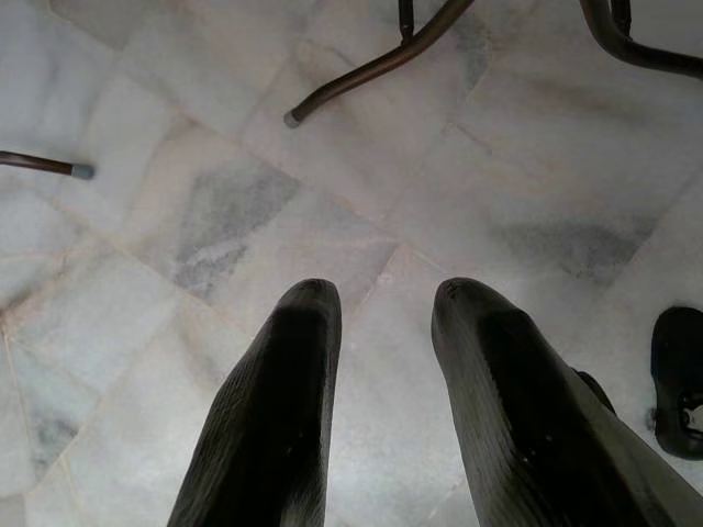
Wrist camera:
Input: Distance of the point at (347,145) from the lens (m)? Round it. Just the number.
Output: 0.71
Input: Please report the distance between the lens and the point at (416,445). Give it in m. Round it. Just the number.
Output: 0.65
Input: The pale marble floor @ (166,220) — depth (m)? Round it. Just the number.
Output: 0.76
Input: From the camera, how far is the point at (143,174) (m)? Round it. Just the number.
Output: 0.79
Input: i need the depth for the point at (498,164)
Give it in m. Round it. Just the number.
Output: 0.66
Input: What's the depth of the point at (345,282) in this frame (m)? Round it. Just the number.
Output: 0.69
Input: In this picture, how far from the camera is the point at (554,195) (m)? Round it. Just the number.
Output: 0.65
